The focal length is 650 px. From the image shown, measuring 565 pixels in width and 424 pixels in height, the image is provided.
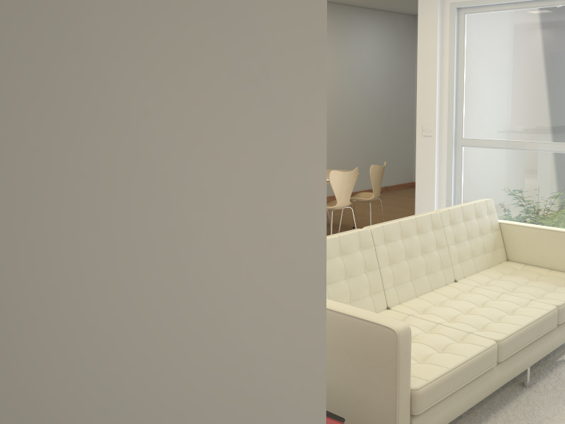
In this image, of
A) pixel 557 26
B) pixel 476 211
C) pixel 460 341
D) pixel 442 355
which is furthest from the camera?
pixel 557 26

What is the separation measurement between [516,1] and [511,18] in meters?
0.19

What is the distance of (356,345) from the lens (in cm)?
300

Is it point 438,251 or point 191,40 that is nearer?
point 191,40

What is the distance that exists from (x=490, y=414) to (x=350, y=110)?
7616 millimetres

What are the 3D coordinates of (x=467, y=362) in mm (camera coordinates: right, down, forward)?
(911, 737, 3244)

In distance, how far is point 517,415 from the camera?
3.58 meters

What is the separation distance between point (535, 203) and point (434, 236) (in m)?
2.46

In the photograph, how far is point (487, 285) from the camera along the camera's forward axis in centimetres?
450

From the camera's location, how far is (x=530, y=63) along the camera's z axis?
6.22 metres

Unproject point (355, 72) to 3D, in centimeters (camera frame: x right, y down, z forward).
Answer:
(121, -232, 1067)

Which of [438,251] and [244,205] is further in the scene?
[438,251]

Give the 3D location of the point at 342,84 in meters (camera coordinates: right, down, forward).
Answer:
(0.97, -2.08, 10.47)

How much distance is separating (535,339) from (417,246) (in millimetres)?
917

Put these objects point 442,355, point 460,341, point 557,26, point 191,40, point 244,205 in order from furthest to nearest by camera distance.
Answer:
point 557,26 → point 460,341 → point 442,355 → point 244,205 → point 191,40

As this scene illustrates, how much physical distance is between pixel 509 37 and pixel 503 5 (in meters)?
0.33

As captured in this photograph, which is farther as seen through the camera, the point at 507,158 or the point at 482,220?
the point at 507,158

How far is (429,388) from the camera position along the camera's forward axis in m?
3.00

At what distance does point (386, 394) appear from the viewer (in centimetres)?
291

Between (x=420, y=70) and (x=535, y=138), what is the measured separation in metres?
1.44

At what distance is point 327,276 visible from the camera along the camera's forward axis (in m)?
3.67

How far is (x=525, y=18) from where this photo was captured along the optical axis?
6.18 meters

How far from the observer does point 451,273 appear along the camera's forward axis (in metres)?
4.50
